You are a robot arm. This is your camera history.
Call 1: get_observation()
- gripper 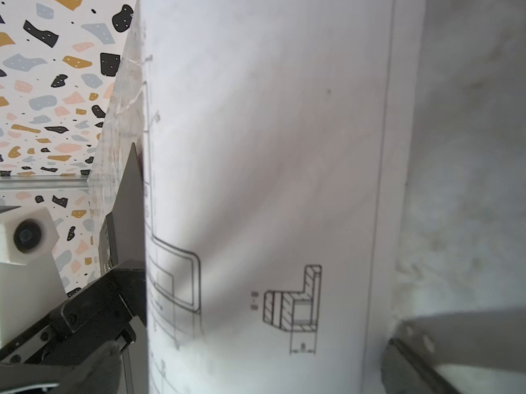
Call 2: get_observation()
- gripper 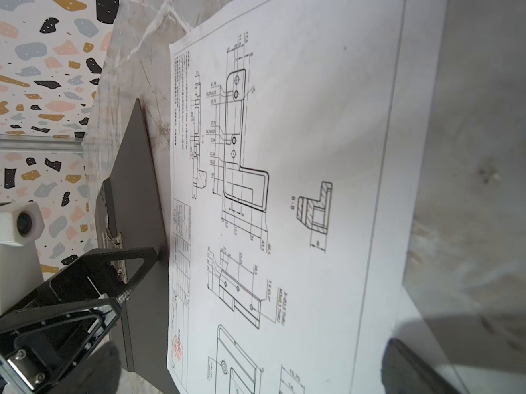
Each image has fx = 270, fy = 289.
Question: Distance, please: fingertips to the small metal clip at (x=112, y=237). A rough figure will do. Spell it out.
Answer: Forty-two centimetres

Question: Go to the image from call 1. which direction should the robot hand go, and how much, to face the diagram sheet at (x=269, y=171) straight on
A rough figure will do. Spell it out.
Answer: Right one centimetre, up six centimetres

